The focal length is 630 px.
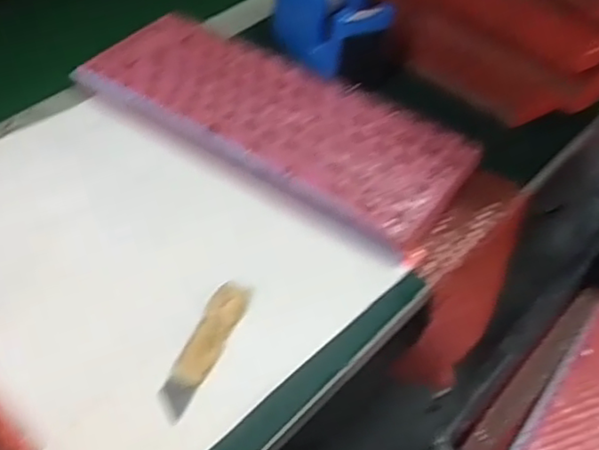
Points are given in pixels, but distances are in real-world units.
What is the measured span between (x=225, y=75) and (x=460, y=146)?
19.4cm

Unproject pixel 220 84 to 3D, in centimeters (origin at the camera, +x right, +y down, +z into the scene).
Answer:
(-6.7, -11.7, 51.1)

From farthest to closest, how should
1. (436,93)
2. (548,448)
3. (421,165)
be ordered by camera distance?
(548,448)
(436,93)
(421,165)

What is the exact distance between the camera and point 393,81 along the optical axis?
1.918 feet

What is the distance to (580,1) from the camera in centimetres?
40.5

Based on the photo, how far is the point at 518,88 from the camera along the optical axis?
1.703 ft

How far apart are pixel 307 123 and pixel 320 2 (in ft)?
0.385

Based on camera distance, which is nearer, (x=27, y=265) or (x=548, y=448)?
(x=27, y=265)

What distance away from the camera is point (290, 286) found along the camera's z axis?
1.424ft

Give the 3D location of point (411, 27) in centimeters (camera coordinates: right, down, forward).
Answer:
(9.2, -16.9, 55.0)

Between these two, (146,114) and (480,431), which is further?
(480,431)

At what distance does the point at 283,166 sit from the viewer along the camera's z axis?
1.478 ft

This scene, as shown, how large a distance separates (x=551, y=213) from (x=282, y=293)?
3.847ft

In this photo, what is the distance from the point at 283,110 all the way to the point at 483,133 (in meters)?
0.181

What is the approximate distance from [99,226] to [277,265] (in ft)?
0.428

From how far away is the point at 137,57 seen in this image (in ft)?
1.717

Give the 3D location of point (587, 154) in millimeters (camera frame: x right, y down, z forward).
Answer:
(589, -152, 1427)

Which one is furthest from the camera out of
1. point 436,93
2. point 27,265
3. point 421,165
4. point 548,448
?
point 548,448

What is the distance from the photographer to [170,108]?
0.486 metres

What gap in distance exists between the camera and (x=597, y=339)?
0.830 m

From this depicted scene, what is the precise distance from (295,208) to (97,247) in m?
0.142

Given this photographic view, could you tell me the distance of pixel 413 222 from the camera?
42.3 cm

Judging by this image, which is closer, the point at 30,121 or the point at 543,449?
the point at 30,121
